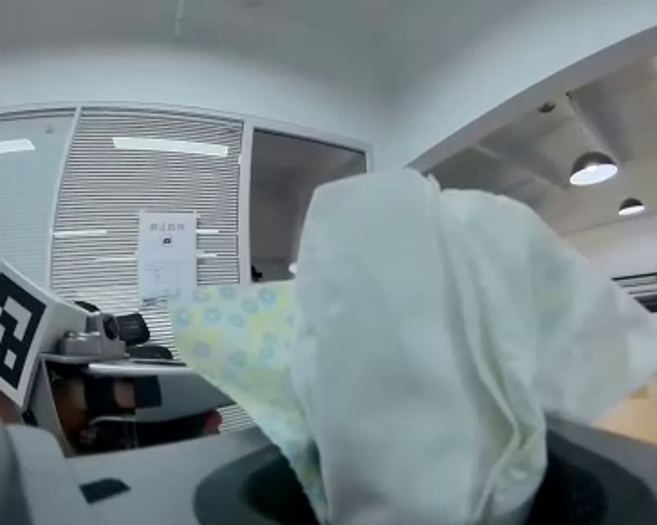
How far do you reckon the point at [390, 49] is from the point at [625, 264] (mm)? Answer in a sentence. Measured in 3D, the distance from the point at [390, 49] to the point at [625, 264] is 5229 mm.
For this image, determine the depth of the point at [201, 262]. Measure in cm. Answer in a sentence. From the viewpoint of this photo, the point at [201, 262] is 148.6 cm away.
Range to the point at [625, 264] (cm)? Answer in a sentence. Seen from the camera, the point at [625, 264] lies at a depth of 297.2 cm.
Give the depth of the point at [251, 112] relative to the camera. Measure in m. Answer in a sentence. Relative to the camera, the point at [251, 112] sits at a depth of 1.720 m.
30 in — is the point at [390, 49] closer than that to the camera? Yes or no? no
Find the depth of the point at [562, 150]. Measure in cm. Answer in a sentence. Measured from the camera, the point at [562, 150] is 322.3 cm away.
